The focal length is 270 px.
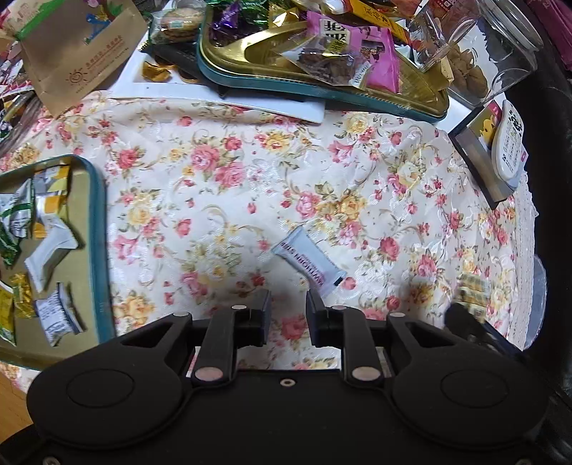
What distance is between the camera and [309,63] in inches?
7.16

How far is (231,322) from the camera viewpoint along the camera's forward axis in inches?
3.50

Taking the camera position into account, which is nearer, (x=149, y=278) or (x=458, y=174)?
(x=149, y=278)

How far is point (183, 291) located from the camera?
211 mm

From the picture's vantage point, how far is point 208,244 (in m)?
0.219

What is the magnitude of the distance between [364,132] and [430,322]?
208 millimetres

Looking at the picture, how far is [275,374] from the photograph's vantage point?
0.202 feet

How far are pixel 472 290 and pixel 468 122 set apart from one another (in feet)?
0.689

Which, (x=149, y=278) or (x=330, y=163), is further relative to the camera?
(x=330, y=163)

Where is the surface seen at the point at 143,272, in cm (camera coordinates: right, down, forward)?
(-12.6, 3.4, 20.6)

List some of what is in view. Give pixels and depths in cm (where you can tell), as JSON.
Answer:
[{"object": "brown paper bag", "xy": [78, 60]}, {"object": "box", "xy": [480, 156], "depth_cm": 26.5}, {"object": "white Hawthorn Strip packet", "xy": [307, 262], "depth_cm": 22.1}]

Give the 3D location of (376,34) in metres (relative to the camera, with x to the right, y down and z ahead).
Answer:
(0.086, -0.194, 0.197)

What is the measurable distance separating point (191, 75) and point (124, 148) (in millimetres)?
99

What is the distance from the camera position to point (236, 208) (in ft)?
0.745

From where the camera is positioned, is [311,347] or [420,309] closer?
[311,347]

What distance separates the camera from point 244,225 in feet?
0.741

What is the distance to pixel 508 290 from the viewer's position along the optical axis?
266 millimetres

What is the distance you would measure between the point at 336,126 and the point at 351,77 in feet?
0.217
